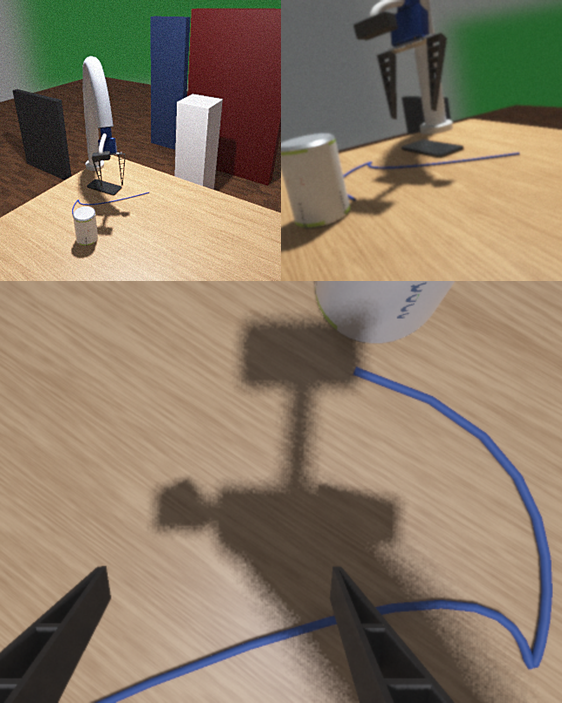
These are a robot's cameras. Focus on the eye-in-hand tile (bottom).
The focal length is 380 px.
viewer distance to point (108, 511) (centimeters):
23.6
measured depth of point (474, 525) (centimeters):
22.7
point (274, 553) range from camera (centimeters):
23.1
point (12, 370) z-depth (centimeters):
24.4
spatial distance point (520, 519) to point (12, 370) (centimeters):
32.8
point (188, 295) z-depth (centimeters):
24.1
